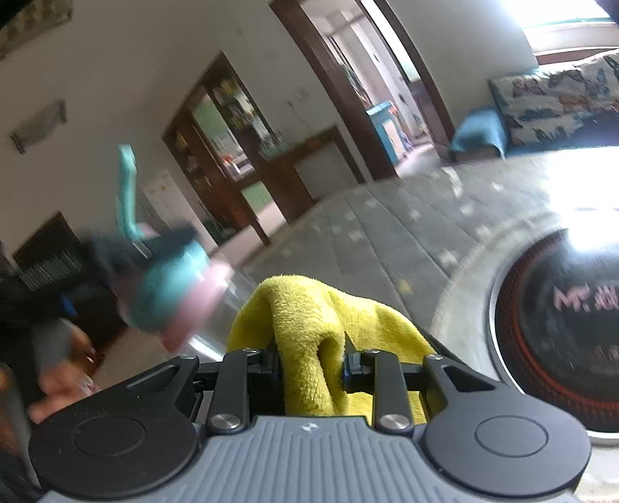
How far off is point [323, 331] from whoever took this picture (mm)?
101 millimeters from the camera.

whether point [494, 237] is farther from the viewer than point [229, 60]
Answer yes or no.
No.

Looking at this photo, what's the depth of point [536, 289] (mm)?
That's 185 millimeters.

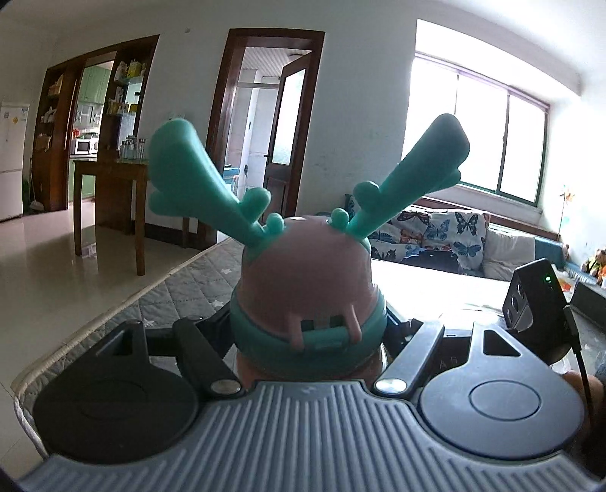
How far off is point [263, 82] from whoever took this picture (mm)?
3263 millimeters from the camera.

whether point [390, 144] is farther from the viewer than point [227, 257]
Answer yes or no.
Yes.

Looking at this photo, what's the depth of point [218, 56] (mm)?
That's 2117 millimeters.

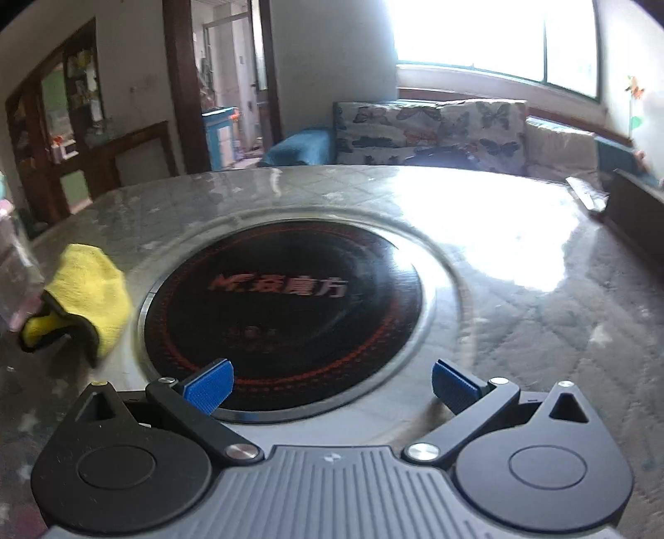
How far off is point [215, 85] from whoever took this picture (mm)?
3128 millimeters from the camera.

whether point [419, 28] is farther from the viewer than point [145, 273]
Answer yes or no.
Yes.

Looking at this photo, what's the depth of point [320, 390] (mm)?
That's 151 millimeters.

